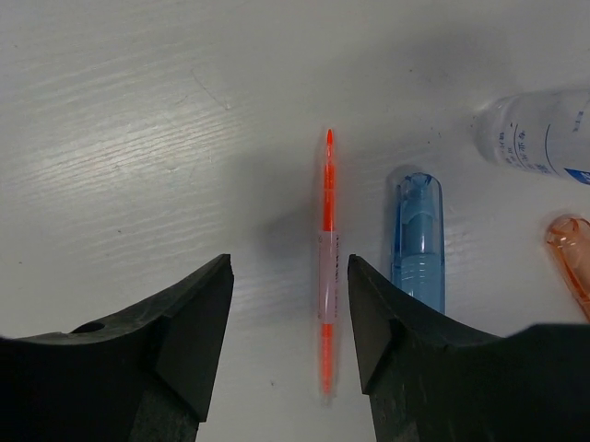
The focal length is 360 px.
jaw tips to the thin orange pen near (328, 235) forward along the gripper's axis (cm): 2.4
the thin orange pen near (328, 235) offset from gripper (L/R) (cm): 1.8 to the right
